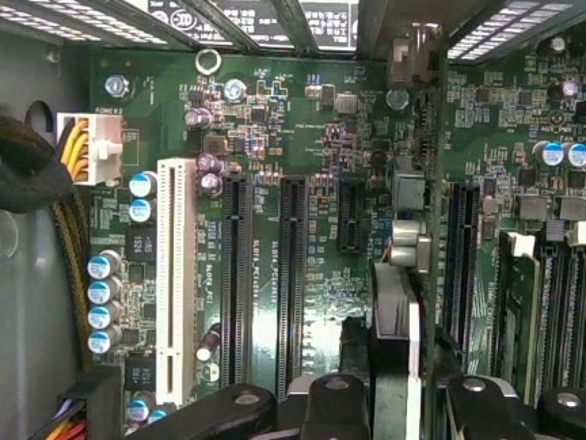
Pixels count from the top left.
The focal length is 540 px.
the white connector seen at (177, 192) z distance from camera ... 18 cm.
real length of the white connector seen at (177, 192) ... 9 cm.
